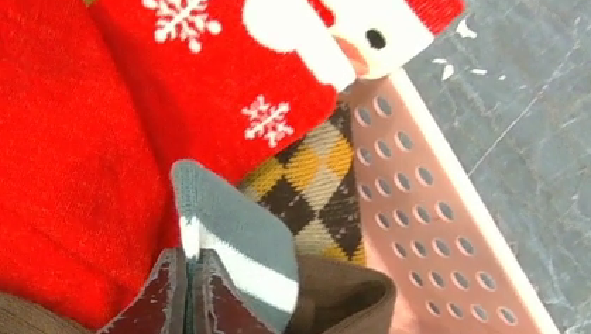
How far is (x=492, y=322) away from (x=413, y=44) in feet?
0.361

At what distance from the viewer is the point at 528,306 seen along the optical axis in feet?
0.734

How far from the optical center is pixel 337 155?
0.213 m

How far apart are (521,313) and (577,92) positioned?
165mm

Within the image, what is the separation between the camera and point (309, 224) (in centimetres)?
21.3

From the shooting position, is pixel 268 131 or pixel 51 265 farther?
pixel 268 131

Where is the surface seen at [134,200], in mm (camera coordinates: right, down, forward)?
(-45, 9, 165)

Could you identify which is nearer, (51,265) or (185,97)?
(51,265)

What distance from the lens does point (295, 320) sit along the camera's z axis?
0.650 ft

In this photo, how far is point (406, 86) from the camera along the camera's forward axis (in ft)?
0.721

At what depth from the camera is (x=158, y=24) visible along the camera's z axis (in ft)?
0.609

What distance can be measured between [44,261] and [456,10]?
15.7cm

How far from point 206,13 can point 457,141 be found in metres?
0.177

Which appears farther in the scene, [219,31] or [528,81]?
[528,81]

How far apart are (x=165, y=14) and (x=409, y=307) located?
0.595 ft

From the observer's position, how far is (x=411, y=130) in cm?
22.5

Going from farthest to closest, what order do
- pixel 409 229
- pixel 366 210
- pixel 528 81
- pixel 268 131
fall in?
pixel 528 81
pixel 366 210
pixel 409 229
pixel 268 131

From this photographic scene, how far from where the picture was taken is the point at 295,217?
0.684 feet

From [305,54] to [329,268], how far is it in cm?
7.2

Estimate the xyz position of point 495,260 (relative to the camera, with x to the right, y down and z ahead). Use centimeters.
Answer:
(6.8, 3.3, 22.4)

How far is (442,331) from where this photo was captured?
27.9cm

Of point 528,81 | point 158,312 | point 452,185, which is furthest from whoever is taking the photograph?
point 528,81

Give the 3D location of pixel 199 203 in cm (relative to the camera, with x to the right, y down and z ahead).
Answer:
(-2.3, 0.9, 14.5)
